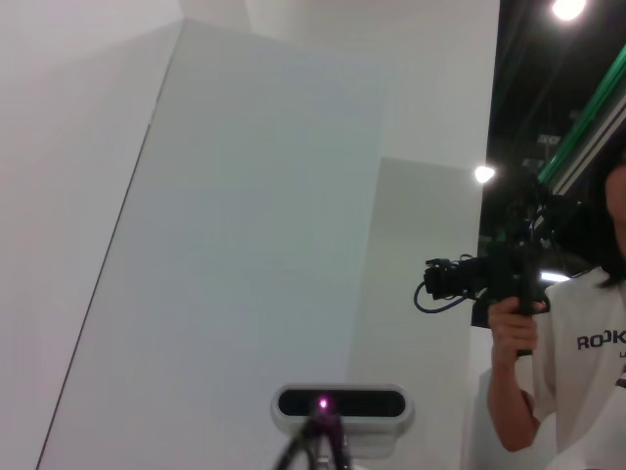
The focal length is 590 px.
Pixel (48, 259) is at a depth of 29 inches.
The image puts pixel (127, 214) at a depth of 36 inches.
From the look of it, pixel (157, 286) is 35 inches from the camera.
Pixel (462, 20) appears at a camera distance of 85 inches.
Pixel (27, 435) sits 29 inches from the camera.
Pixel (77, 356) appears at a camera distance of 33 inches.
